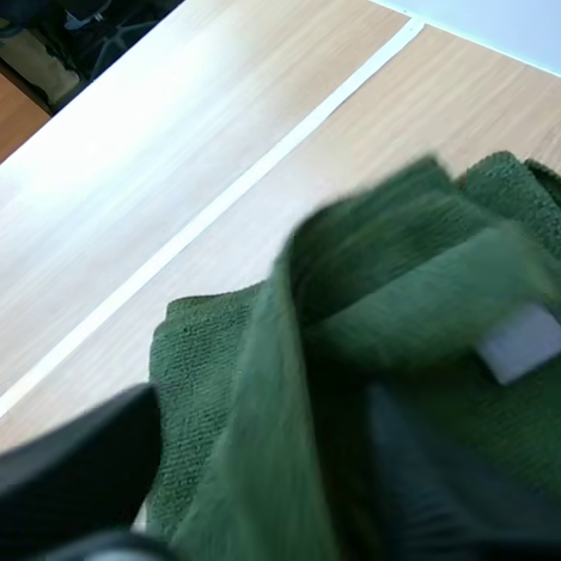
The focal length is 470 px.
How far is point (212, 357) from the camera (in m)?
0.189
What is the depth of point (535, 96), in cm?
21.0
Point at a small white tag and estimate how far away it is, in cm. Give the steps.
Position in the image: (523, 341)
Edge pixels: (489, 367), (556, 320)
Apparent size = √((556 − 489)² + (367 − 320)²) = 82 px
Physical size ≈ 2.3 cm
Depth = focal length × physical size ÷ apparent size = 470 × 2.3 ÷ 82 = 13.2 cm
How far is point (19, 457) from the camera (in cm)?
8.2
